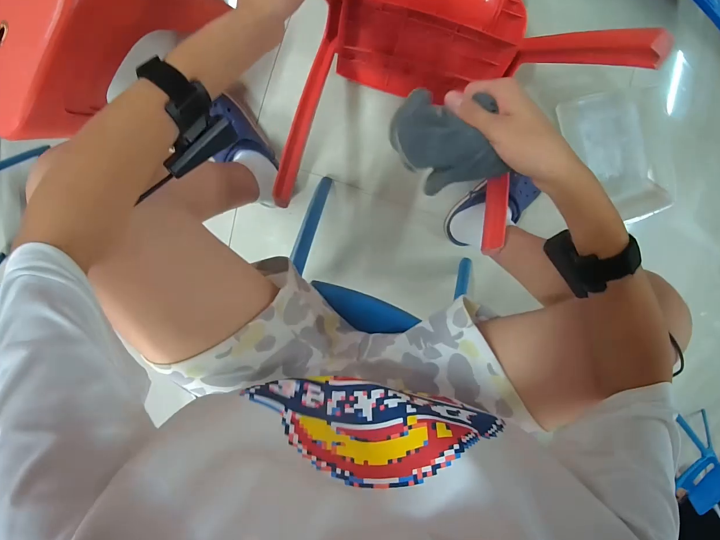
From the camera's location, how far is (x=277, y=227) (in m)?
0.78

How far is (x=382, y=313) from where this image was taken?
52.5cm

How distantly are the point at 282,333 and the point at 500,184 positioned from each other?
1.388ft

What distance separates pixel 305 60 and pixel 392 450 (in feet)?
2.38

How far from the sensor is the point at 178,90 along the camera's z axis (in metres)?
0.22

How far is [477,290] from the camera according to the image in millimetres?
873

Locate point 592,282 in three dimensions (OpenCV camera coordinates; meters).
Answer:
(0.215, 0.008, 0.276)

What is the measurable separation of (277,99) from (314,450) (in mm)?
674

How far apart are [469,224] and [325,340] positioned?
0.46 meters

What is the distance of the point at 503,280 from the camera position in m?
0.81

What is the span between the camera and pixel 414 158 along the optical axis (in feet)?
1.19

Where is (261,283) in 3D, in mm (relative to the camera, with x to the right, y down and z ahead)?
(-116, 15, 409)

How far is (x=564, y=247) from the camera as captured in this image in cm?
31.2

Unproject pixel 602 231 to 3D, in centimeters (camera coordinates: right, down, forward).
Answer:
(19.6, -3.3, 23.7)

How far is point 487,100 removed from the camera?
28.0cm

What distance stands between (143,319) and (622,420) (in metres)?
0.47

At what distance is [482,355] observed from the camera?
406 millimetres

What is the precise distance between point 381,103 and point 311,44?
196mm
